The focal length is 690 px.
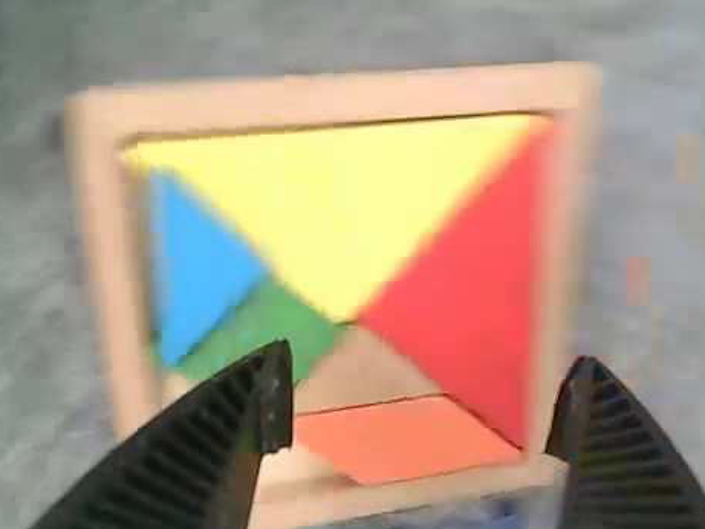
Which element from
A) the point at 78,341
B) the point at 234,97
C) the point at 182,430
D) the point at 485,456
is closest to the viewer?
the point at 182,430

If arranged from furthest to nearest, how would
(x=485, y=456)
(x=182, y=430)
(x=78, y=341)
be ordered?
(x=485, y=456)
(x=78, y=341)
(x=182, y=430)

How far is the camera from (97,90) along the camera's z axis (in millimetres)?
149

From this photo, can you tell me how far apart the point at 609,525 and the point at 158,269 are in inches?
4.60

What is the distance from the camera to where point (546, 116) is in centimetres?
16.7

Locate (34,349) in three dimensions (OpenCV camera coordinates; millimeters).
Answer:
(-80, 21, 174)

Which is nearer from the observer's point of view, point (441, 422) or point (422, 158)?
point (422, 158)

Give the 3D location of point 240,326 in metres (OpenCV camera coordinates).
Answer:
(-0.028, 0.015, 0.171)

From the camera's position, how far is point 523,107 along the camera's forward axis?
165mm

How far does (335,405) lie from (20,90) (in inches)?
4.24

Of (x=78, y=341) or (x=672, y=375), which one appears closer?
(x=78, y=341)

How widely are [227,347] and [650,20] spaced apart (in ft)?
0.439

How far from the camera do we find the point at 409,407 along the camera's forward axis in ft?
0.617

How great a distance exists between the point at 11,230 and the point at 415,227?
0.317 feet

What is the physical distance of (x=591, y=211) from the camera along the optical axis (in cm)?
18.9

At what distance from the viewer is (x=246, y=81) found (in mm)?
153

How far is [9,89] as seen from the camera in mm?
153

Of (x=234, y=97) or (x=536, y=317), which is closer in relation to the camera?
(x=234, y=97)

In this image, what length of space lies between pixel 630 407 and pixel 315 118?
0.091m

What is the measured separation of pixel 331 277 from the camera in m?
0.172

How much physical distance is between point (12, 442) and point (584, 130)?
0.167m

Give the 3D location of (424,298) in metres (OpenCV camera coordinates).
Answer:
(0.019, 0.009, 0.178)

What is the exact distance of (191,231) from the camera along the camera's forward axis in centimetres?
16.1
